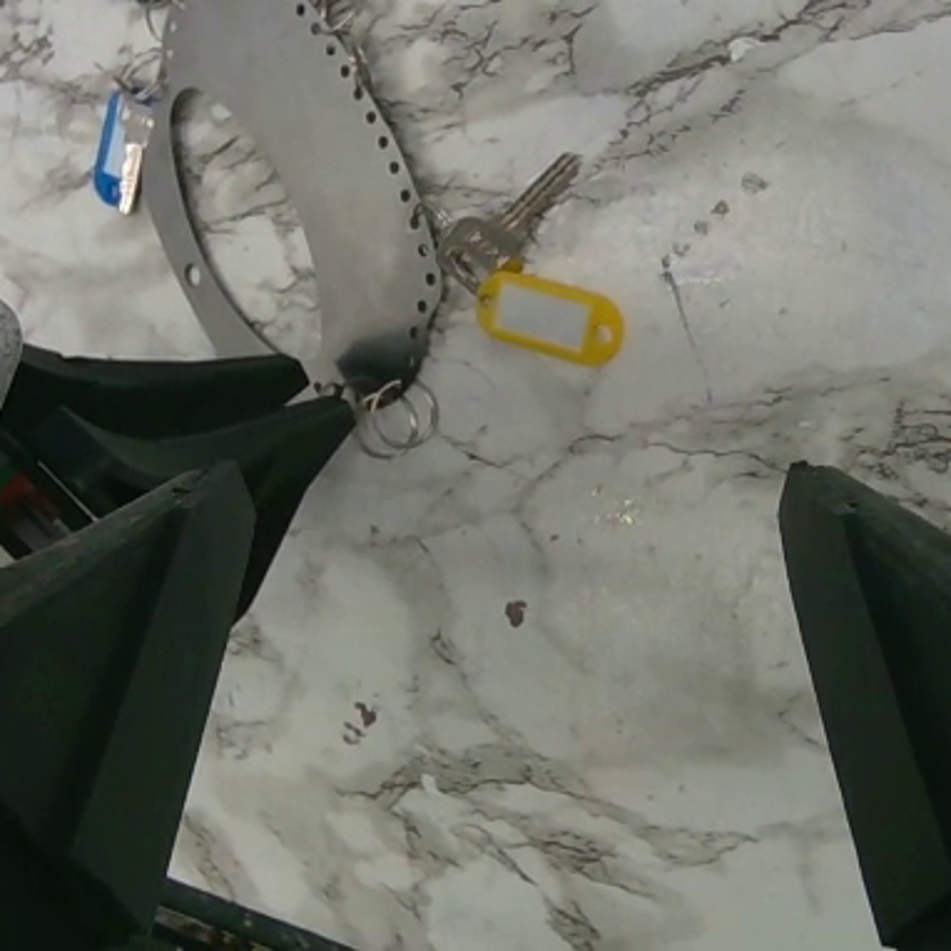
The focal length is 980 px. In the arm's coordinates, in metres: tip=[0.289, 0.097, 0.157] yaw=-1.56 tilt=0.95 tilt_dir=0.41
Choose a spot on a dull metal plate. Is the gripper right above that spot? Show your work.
Dull metal plate: pixel (250, 43)
Spot straight below the gripper: (775, 414)
Error right in the image ~ -0.183 m
Error up in the image ~ 0.130 m
Image right, in the arm's axes = (cos(yaw), sin(yaw)) = (cos(-1.56), sin(-1.56)) = (0.011, -1.000)
Image up, in the arm's axes = (-sin(yaw), cos(yaw)) = (1.000, 0.011)
Move = error right * image right + error up * image up = -0.183 * (0.011, -1.000) + 0.130 * (1.000, 0.011) = (0.128, 0.184) m
Target = tip + move = (0.289, 0.097) + (0.128, 0.184) = (0.417, 0.281) m
Distance to move = sqrt(0.128**2 + 0.184**2) = 0.224 m
Lined up (within 0.02 m)? 0.224 >= 0.02, so no
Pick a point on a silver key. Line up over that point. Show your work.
Silver key: pixel (481, 247)
Spot straight below the gripper: (775, 414)
Error right in the image ~ -0.087 m
Error up in the image ~ 0.051 m
Image right, in the arm's axes = (cos(yaw), sin(yaw)) = (cos(-1.56), sin(-1.56)) = (0.011, -1.000)
Image up, in the arm's axes = (-sin(yaw), cos(yaw)) = (1.000, 0.011)
Move = error right * image right + error up * image up = -0.087 * (0.011, -1.000) + 0.051 * (1.000, 0.011) = (0.050, 0.088) m
Target = tip + move = (0.289, 0.097) + (0.050, 0.088) = (0.339, 0.185) m
Distance to move = sqrt(0.050**2 + 0.088**2) = 0.101 m
Lined up before the move (within 0.02 m)? 0.101 >= 0.02, so no
